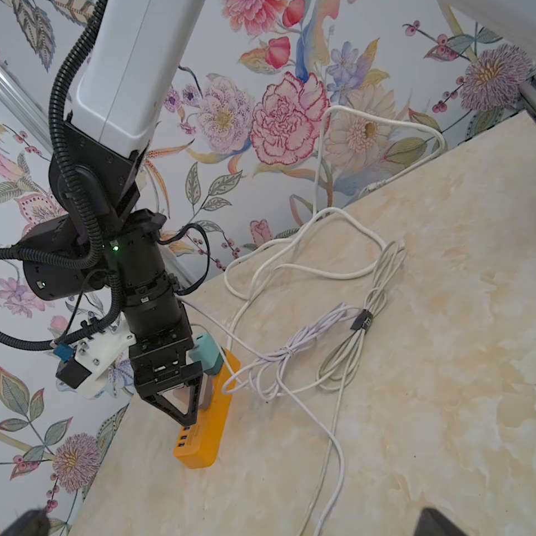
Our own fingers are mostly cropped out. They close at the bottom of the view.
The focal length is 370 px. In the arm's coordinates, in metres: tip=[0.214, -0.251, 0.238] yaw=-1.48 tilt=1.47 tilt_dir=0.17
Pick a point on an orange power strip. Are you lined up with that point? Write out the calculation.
Orange power strip: pixel (195, 451)
Going straight down, the gripper lands: below the picture
Offset right in the picture ≈ -0.214 m
Offset up in the picture ≈ 0.245 m
Picture right, in the arm's axes = (cos(yaw), sin(yaw)) = (cos(-1.48), sin(-1.48)) = (0.091, -0.996)
Picture up, in the arm's axes = (-sin(yaw), cos(yaw)) = (0.996, 0.091)
Move = offset right * picture right + offset up * picture up = -0.214 * (0.091, -0.996) + 0.245 * (0.996, 0.091) = (0.225, 0.235) m
Target = tip + move = (0.214, -0.251) + (0.225, 0.235) = (0.439, -0.016) m
Length of the move = sqrt(0.225^2 + 0.235^2) = 0.325 m
Lined up (within 0.02 m)? 0.325 >= 0.02, so no
